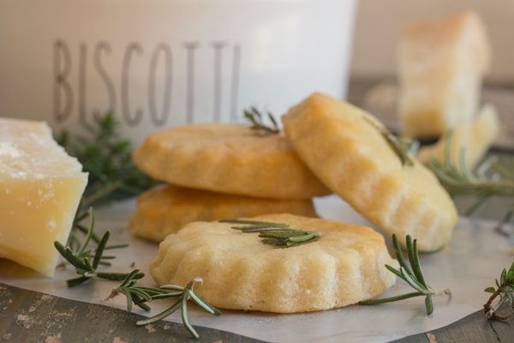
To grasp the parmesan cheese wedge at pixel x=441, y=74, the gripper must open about 38 mm.
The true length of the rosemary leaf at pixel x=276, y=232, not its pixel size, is 25 mm.
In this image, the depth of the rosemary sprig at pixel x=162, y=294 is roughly 291 mm.
